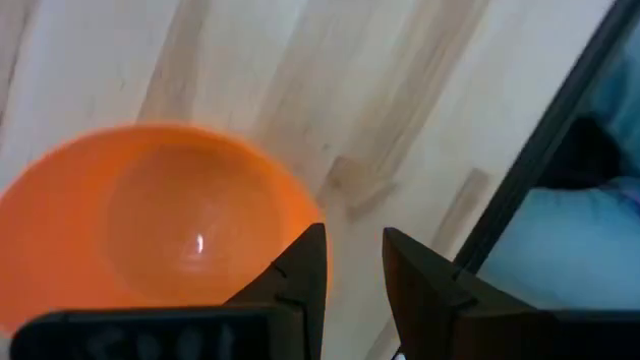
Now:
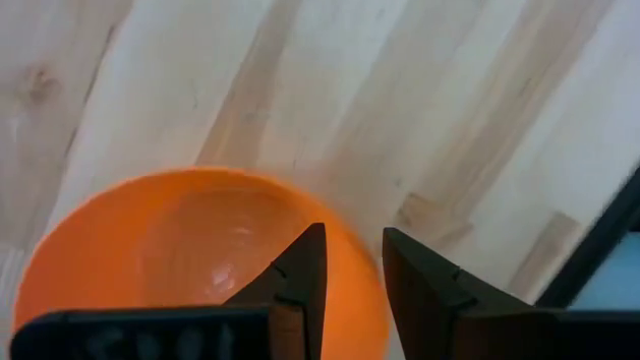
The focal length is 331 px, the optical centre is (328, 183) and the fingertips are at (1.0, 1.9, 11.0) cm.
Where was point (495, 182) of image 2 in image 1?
[414, 143]
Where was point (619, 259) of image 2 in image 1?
[527, 211]
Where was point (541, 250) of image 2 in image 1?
[460, 206]
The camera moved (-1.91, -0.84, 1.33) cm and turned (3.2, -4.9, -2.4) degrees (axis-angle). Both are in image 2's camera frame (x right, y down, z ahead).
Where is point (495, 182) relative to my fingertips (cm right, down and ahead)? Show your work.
Same point in image 1: (414, 143)
Lens distortion: small
Corrected for the turn = (414, 143) rotated by (-3.2, 4.9, 2.4) degrees = (446, 165)
Parallax in x = 446 − 495 = -49 px
Pixels from centre = 446 − 328 = 118 px
Depth = (focal length × move right − pixels from centre × move ahead) / parallax = (331 × (-1.91) − 118 × 1.33) / (-49) = (-632.21 − 156.94) / (-49) = -789.15 / (-49) = 16.1 cm
Right of the camera = (x − centre x) × depth / focal length = (495 − 328) × 16.1 / 331 = 8.1 cm
Down from the camera = (y − centre y) × depth / focal length = (182 − 183) × 16.1 / 331 = 0.0 cm
Offset = (right, down, depth) − fingertips = (8.1, 0.0, 16.1) − (1.0, 1.9, 11.0) = (7.1, -1.9, 5.1) cm
If I closed now, would that point be between the fingertips? no
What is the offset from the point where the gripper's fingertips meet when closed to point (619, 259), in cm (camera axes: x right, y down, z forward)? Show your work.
Same point in image 1: (527, 211)
Lens distortion: small
Corrected for the turn = (527, 211) rotated by (-3.2, 4.9, 2.4) degrees = (568, 241)
Parallax in x = 568 − 619 = -51 px
Pixels from centre = 568 − 328 = 240 px
Depth = (focal length × move right − pixels from centre × move ahead) / parallax = (331 × (-1.91) − 240 × 1.33) / (-51) = (-632.21 − 319.2) / (-51) = -951.41 / (-51) = 18.7 cm
Right of the camera ≈ 16.7 cm
Down from the camera ≈ 4.4 cm
Offset = (right, down, depth) − fingertips = (16.7, 4.4, 18.7) − (1.0, 1.9, 11.0) = (15.7, 2.5, 7.7) cm
If I closed now, would that point be between the fingertips? no
